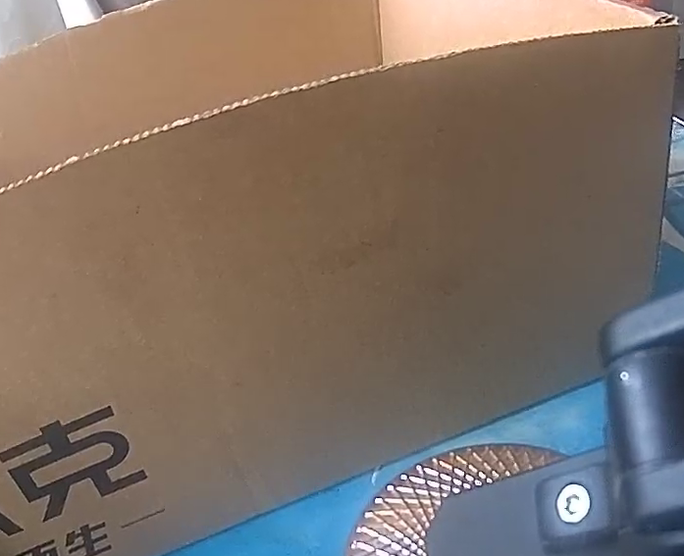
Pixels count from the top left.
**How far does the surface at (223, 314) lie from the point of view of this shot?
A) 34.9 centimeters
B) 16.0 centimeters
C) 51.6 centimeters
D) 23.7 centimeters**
B)

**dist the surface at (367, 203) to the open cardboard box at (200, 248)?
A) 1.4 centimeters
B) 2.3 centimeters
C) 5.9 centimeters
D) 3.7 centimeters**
D)

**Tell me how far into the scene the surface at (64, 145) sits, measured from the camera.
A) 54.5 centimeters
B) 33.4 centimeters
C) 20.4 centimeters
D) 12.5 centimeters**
B)

